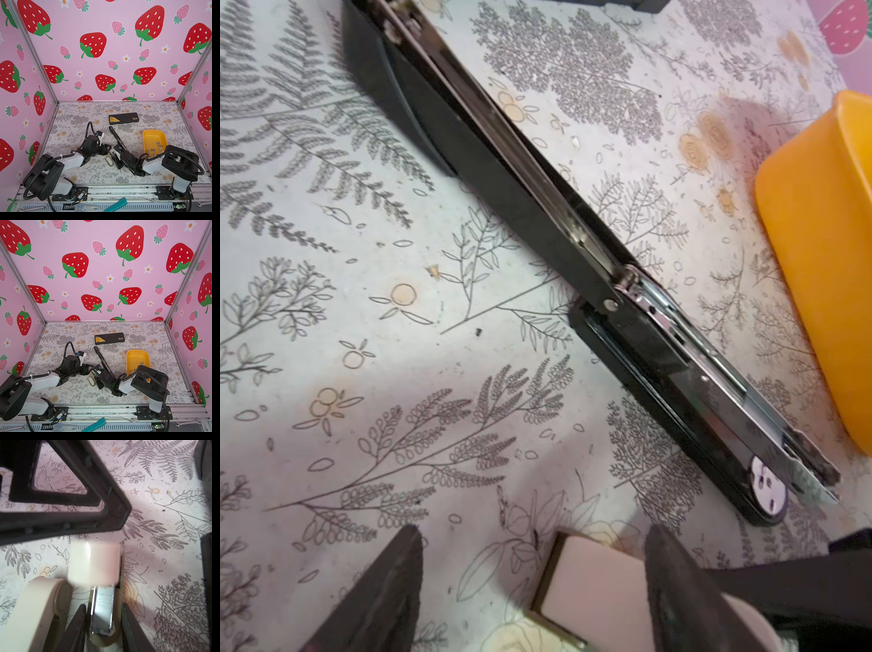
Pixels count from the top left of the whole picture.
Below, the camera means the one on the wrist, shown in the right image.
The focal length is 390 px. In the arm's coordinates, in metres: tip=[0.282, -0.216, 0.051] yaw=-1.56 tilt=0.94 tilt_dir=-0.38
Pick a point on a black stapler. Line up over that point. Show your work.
Black stapler: pixel (538, 189)
Going straight down, the gripper lands at: (471, 530)
Gap right in the image ≈ 0.009 m
Gap up in the image ≈ 0.113 m
Image right, in the arm's axes = (cos(yaw), sin(yaw)) = (cos(-1.56), sin(-1.56)) = (0.011, -1.000)
Image up, in the arm's axes = (-sin(yaw), cos(yaw)) = (1.000, 0.011)
Move = gap right × image right + gap up × image up = 0.009 × (0.011, -1.000) + 0.113 × (1.000, 0.011) = (0.113, -0.008) m
New position = tip + move = (0.282, -0.216) + (0.113, -0.008) = (0.395, -0.224) m
Length of the move = √(0.113² + (-0.008)²) = 0.113 m
Lined up to begin with (within 0.02 m)? 0.113 ≥ 0.02, so no
